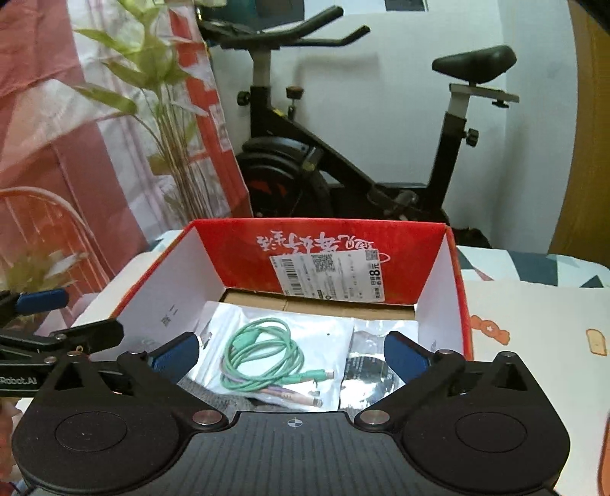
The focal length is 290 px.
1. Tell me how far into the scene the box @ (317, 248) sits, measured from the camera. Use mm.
315 millimetres
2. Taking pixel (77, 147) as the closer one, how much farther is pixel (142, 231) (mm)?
195 millimetres
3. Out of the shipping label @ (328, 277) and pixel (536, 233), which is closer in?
The shipping label @ (328, 277)
